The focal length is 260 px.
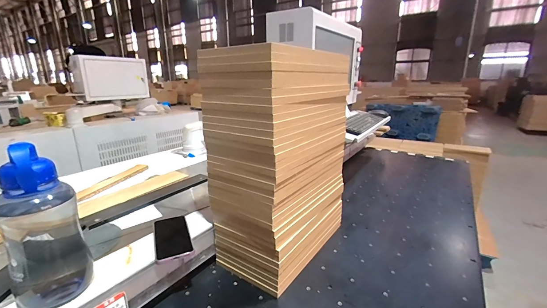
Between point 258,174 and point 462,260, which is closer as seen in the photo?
point 258,174

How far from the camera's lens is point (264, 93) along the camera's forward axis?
0.47 m

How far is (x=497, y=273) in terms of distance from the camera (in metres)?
1.95

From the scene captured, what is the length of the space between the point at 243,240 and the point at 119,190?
0.51 meters

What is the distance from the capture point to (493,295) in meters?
1.77

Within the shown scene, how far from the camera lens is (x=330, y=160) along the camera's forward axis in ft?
2.43

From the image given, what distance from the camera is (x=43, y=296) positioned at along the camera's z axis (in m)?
0.42

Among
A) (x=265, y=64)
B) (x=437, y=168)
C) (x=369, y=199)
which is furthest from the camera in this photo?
(x=437, y=168)

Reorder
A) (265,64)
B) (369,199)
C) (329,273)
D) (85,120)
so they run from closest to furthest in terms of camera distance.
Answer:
(265,64) < (329,273) < (369,199) < (85,120)

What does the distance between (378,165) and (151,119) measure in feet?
6.70

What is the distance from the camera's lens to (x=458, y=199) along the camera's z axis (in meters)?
1.03

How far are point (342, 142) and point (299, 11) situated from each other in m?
0.54

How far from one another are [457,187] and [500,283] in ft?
4.64

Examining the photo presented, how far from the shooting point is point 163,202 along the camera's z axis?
0.79 meters

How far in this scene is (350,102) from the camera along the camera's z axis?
1.47 m

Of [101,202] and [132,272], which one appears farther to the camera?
[101,202]

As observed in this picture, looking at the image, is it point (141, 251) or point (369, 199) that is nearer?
point (141, 251)

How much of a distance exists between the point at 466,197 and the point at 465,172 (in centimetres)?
29.1

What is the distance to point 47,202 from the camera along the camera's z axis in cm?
42.0

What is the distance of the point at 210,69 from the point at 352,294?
1.910ft

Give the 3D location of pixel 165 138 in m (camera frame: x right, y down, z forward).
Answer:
(-1.069, -0.152, 2.594)

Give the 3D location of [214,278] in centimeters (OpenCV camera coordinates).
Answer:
(-14.6, 30.6, 64.7)

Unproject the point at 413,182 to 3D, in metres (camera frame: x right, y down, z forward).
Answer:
(0.650, 0.133, 1.215)
